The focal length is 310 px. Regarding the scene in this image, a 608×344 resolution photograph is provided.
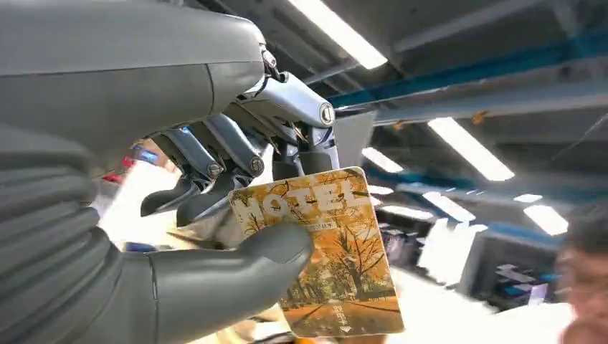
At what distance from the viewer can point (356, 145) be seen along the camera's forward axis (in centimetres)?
60.7

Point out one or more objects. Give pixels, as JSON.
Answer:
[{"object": "card", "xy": [325, 255]}]
